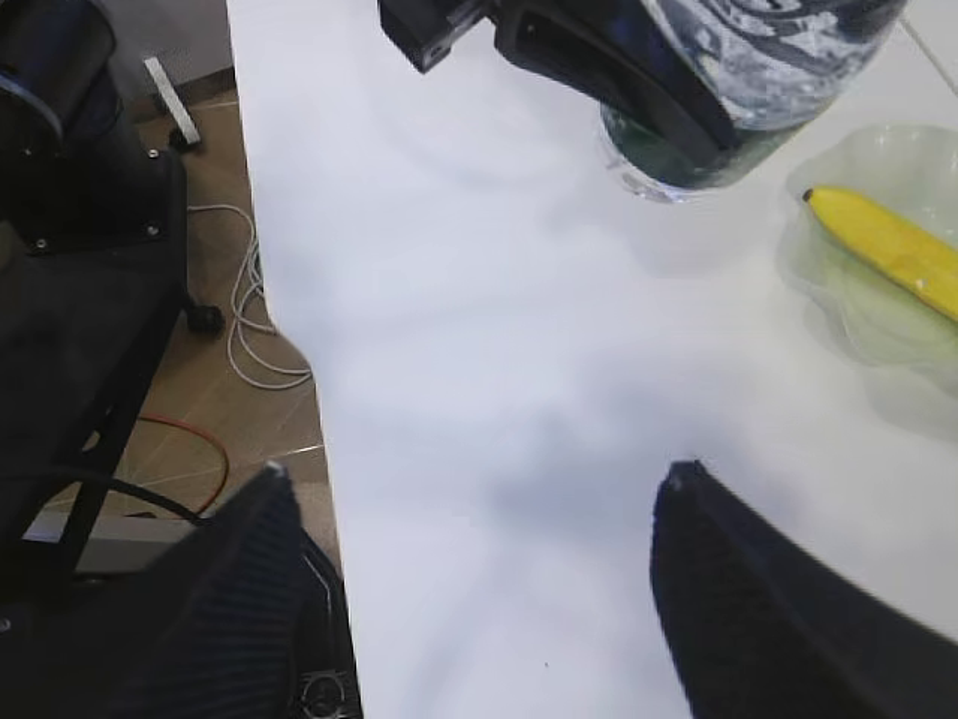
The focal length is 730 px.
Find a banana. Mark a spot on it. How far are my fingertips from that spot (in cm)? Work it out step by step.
Where the fingertips would meet: at (474, 485), depth ≈ 12.1 cm
Banana: at (883, 247), depth ≈ 51.8 cm
Forward = object depth - fingertip depth = 51.8 - 12.1 = 39.7 cm
Right of the fingertips ≈ 28.2 cm
Down from the fingertips ≈ -8.3 cm
Total distance = sqrt(forward^2 + right^2 + down^2) = sqrt(39.7^2 + 28.2^2 + (-8.3)^2) = 49.4 cm
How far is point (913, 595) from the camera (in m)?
0.439
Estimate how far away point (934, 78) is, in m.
0.653
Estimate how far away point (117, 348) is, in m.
0.504
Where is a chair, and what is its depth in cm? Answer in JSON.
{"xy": [75, 300], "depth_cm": 51.0}
